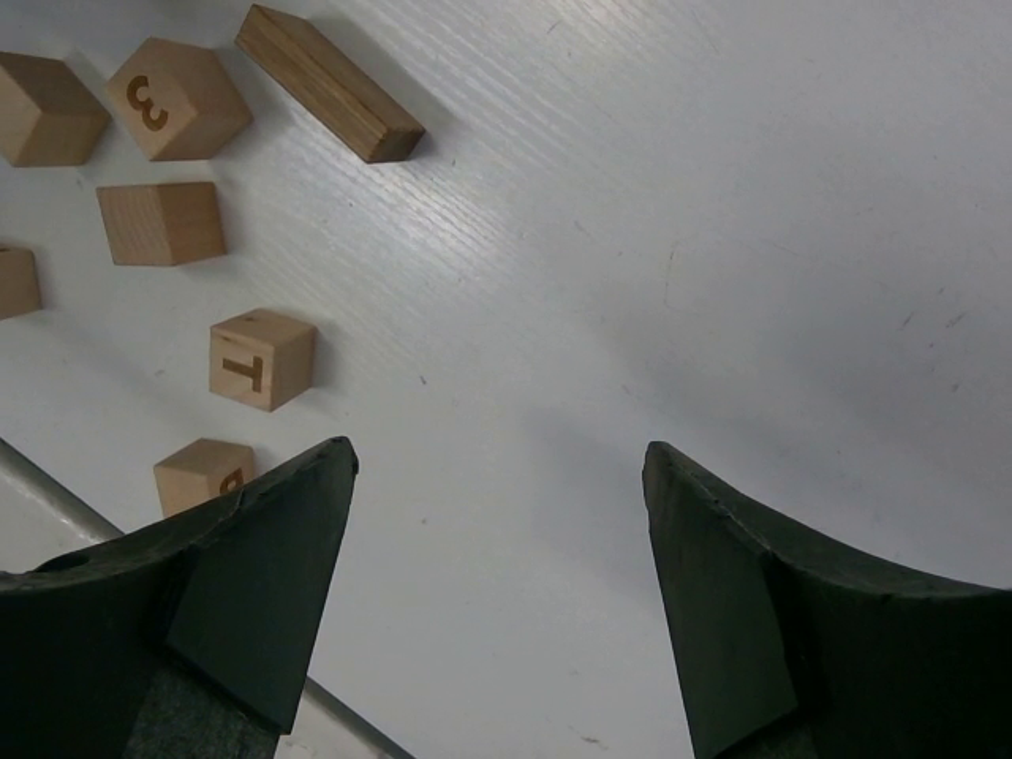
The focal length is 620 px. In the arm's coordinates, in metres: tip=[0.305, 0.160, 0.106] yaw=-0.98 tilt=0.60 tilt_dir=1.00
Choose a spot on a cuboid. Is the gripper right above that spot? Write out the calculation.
Cuboid: pixel (328, 83)
Going straight down, the gripper lands at: (574, 346)
Error right in the image ≈ -0.075 m
Error up in the image ≈ 0.090 m
Image right, in the arm's axes = (cos(yaw), sin(yaw)) = (cos(-0.98), sin(-0.98)) = (0.557, -0.830)
Image up, in the arm's axes = (-sin(yaw), cos(yaw)) = (0.830, 0.557)
Move = error right · image right + error up · image up = -0.075 · (0.557, -0.830) + 0.090 · (0.830, 0.557) = (0.033, 0.112) m
Goal = tip + move = (0.305, 0.160) + (0.033, 0.112) = (0.338, 0.272) m
Distance to move = √(0.033² + 0.112²) = 0.117 m
Lined up (within 0.02 m)? 0.117 ≥ 0.02, so no
